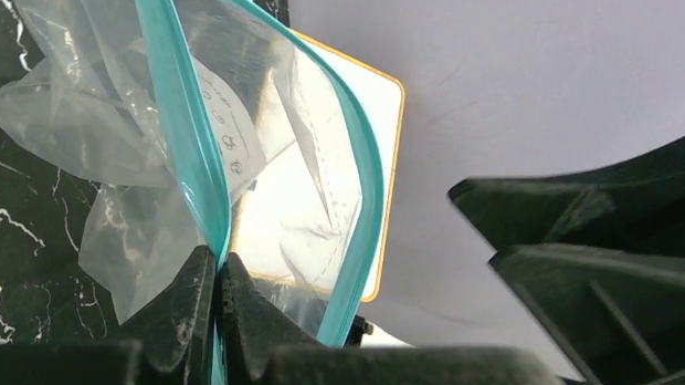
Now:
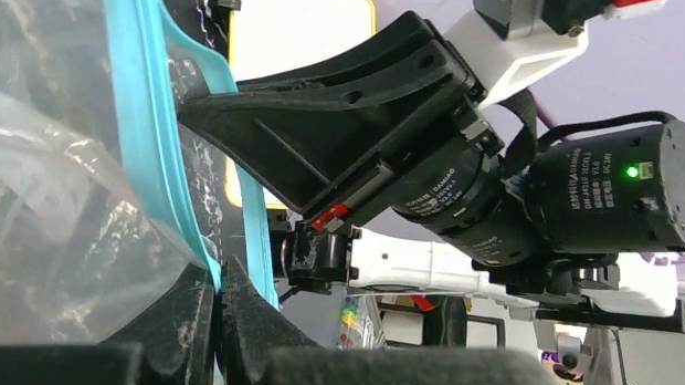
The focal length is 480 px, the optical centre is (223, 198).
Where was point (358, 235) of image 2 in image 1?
[369, 330]
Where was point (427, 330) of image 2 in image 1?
out of view
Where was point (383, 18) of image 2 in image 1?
[411, 105]
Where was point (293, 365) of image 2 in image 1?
on the gripper
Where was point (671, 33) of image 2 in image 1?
out of view
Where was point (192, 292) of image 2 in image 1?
on the gripper
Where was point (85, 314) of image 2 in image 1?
hidden
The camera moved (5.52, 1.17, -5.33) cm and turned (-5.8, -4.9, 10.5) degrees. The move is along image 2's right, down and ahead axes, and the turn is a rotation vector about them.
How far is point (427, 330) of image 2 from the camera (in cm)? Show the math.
In image 1: out of view, so can't triangulate
Estimated depth ≈ 191.5 cm
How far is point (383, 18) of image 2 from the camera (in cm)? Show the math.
In image 1: (411, 105)
Lens distortion: small
Corrected for the turn = (411, 105) rotated by (5.8, 4.9, -10.5) degrees = (440, 10)
Disparity in x = 440 − 383 = 57 px
Pixels from centre = 440 − 223 = 217 px
Depth = (focal length × move right − pixels from centre × move ahead) / disparity = (480 × 5.52 − 217 × (-5.33)) / 57 = (2649.6 − (-1156.61)) / 57 = 3806.21 / 57 = 66.8 cm
